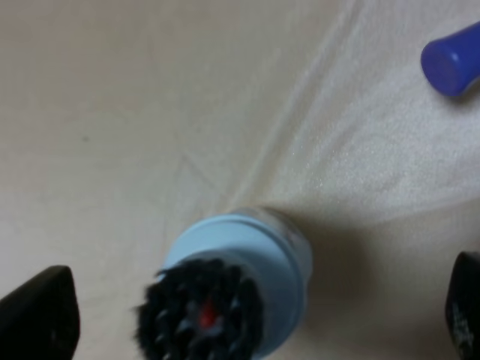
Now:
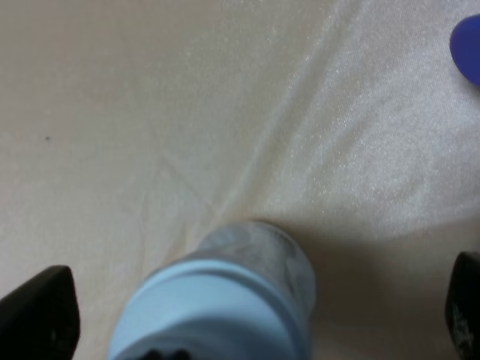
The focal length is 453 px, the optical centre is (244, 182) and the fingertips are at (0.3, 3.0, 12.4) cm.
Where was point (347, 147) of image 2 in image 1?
[340, 147]
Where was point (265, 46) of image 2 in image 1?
[271, 62]
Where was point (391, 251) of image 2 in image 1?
[377, 235]
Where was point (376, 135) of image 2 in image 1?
[365, 137]
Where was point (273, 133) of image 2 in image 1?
[277, 135]
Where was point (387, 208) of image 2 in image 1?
[374, 198]
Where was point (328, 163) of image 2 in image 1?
[324, 160]
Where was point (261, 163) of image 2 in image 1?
[267, 160]
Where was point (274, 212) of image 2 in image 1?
[278, 202]
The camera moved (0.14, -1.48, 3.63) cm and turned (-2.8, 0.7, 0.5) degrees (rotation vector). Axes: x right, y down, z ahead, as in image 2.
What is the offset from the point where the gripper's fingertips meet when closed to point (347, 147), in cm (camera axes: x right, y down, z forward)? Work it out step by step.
Same point in image 1: (340, 147)
Lens distortion: small
Without the rotation = (340, 147) rotated by (2.8, -0.7, -0.5) degrees = (334, 124)
Parallax in y = 124 - 147 = -23 px
Pixels from centre = 124 - 182 = -58 px
Depth = (focal length × move down - pixels from centre × move ahead) / parallax = (453 × (-1.48) - (-58) × 3.63) / (-23) = (-670.44 - (-210.54)) / (-23) = -459.9 / (-23) = 20.0 cm
Right of the camera = (x - centre x) × depth / focal length = (347 - 244) × 20.0 / 453 = 4.5 cm
Down from the camera = (y - centre y) × depth / focal length = (147 - 182) × 20.0 / 453 = -1.5 cm
From the fingertips = (right, down, depth) - fingertips = (4.5, -1.5, 20.0) - (0.3, 3.0, 12.4) = (4.2, -4.5, 7.6) cm
Between the fingers? no
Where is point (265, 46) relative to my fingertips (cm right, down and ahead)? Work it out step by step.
Same point in image 1: (271, 62)
Lens distortion: small
Without the rotation = (271, 62) rotated by (2.8, -0.7, -0.5) degrees = (265, 38)
Parallax in y = 38 - 46 = -8 px, too small to triangulate
Depth ≈ 20.5 cm
Right of the camera = (x - centre x) × depth / focal length = (265 - 244) × 20.5 / 453 = 1.0 cm
Down from the camera = (y - centre y) × depth / focal length = (46 - 182) × 20.5 / 453 = -6.2 cm
From the fingertips = (right, down, depth) - fingertips = (1.0, -6.2, 20.5) - (0.3, 3.0, 12.4) = (0.7, -9.2, 8.1) cm
Between the fingers? no
